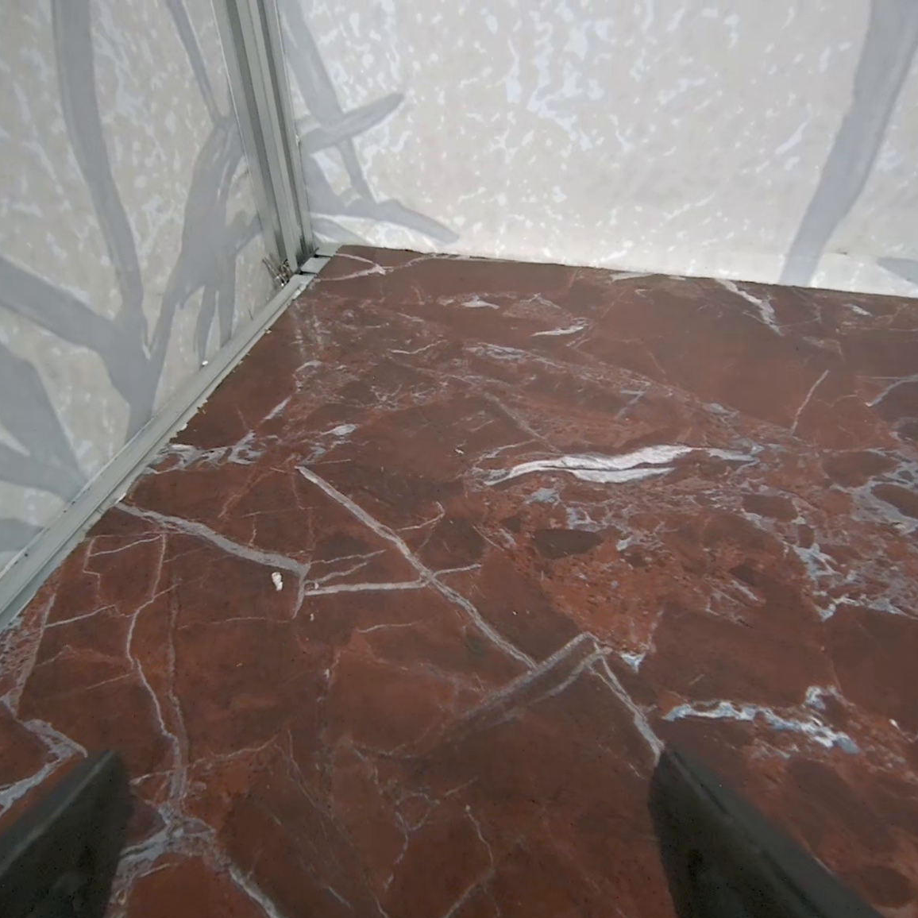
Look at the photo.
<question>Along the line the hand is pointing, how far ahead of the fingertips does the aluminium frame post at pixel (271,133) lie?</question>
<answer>420mm</answer>
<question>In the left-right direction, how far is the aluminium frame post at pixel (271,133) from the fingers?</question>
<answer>left by 86mm</answer>
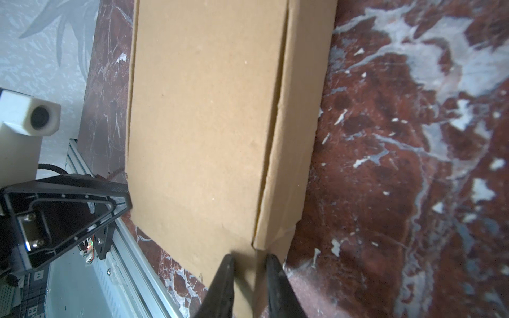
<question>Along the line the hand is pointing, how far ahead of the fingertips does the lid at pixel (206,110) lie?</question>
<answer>41mm</answer>
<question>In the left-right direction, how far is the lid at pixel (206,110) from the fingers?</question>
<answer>left by 22mm</answer>
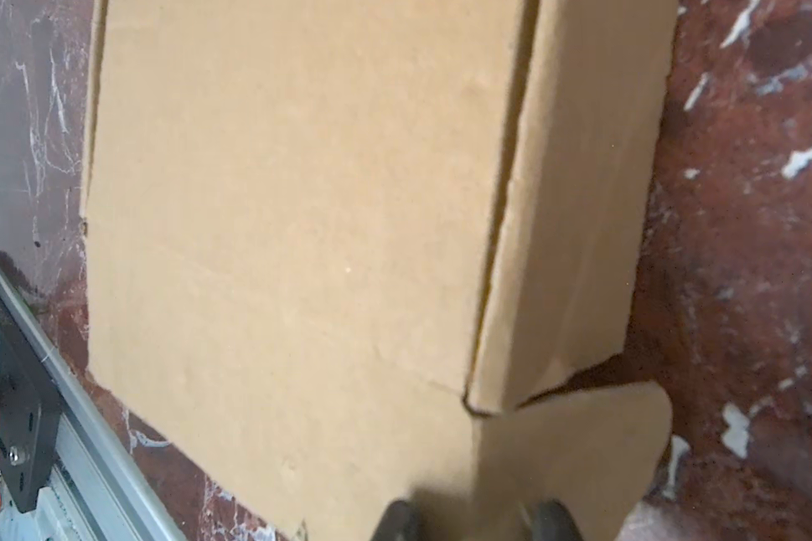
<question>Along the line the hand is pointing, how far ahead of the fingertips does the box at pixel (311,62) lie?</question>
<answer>47mm</answer>
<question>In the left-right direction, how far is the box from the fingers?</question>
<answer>left by 28mm</answer>
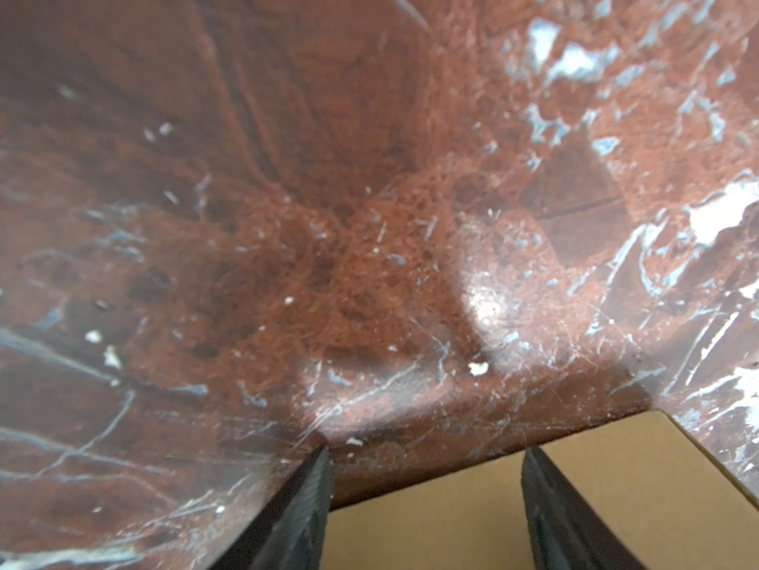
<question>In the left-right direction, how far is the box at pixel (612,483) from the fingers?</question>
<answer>right by 62mm</answer>
